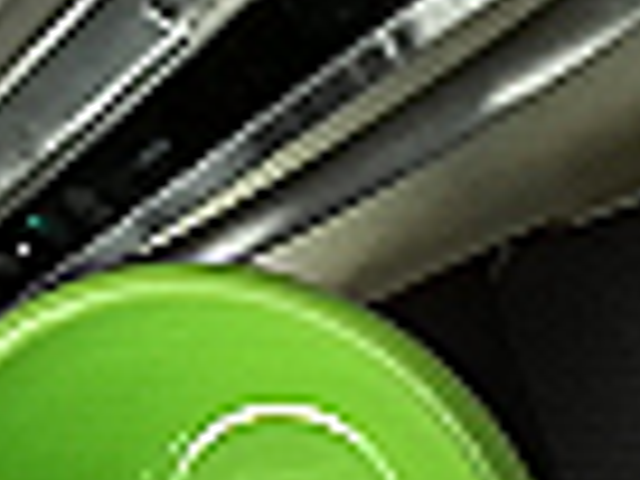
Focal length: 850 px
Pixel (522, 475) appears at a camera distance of 178 mm.
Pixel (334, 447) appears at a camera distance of 200 mm.
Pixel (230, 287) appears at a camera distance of 181 mm.
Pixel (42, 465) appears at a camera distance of 203 mm.
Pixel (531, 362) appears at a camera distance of 574 mm.
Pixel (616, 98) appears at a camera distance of 792 mm.
